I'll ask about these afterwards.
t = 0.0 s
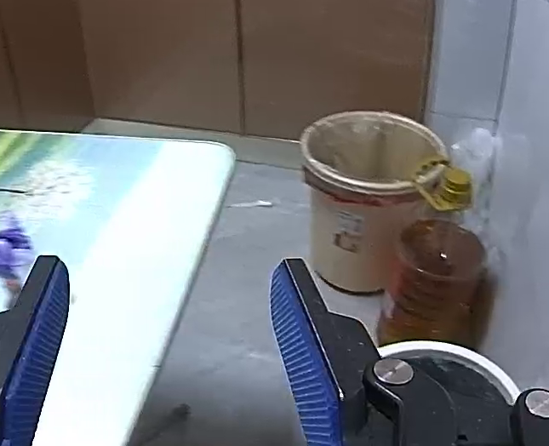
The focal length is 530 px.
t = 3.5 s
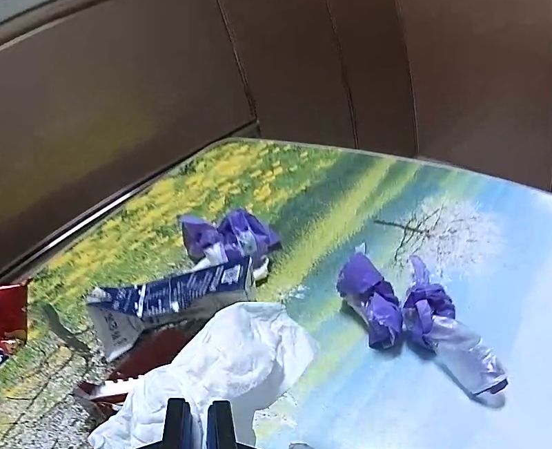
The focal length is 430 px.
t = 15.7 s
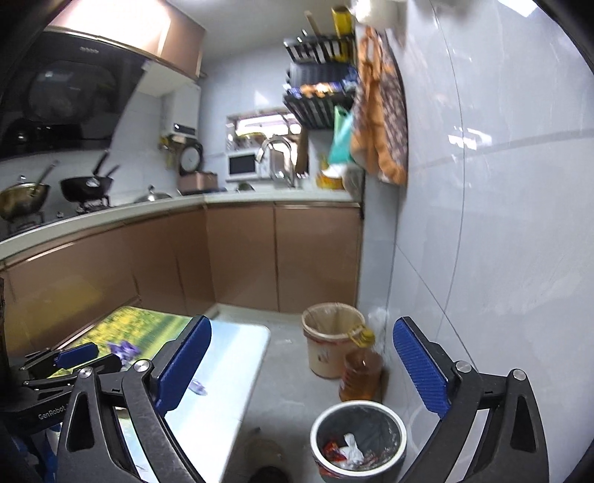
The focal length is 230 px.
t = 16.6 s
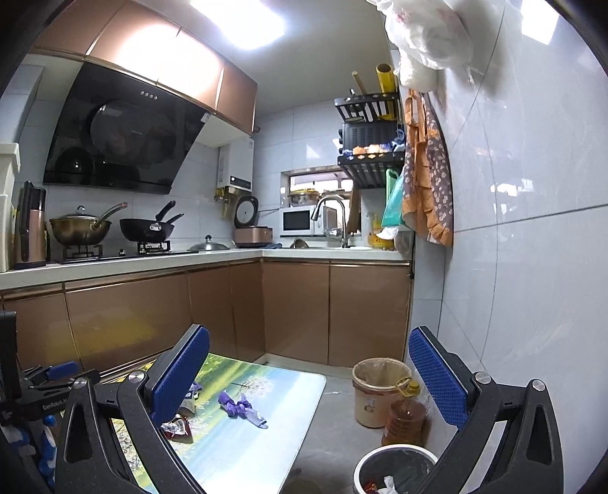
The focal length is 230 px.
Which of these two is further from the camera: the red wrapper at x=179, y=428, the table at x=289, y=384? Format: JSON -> {"value": "table"}
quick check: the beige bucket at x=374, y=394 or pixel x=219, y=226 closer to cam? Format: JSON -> {"value": "beige bucket at x=374, y=394"}
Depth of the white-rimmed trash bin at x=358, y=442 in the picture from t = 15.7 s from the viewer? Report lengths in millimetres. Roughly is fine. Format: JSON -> {"value_mm": 530}
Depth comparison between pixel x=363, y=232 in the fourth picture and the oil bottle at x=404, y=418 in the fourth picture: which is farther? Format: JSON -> {"value": "pixel x=363, y=232 in the fourth picture"}
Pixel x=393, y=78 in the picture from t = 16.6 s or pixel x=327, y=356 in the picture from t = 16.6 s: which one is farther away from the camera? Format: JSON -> {"value": "pixel x=327, y=356 in the picture from t = 16.6 s"}
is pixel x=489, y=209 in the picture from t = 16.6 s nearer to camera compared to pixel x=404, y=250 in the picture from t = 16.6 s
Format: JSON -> {"value": true}
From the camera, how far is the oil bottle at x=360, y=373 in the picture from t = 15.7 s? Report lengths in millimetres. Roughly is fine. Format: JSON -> {"value_mm": 723}
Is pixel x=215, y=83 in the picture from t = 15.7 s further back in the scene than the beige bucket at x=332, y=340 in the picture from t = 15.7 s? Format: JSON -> {"value": true}
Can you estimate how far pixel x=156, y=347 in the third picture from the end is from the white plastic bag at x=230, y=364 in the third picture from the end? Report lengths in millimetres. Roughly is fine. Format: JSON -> {"value_mm": 154}
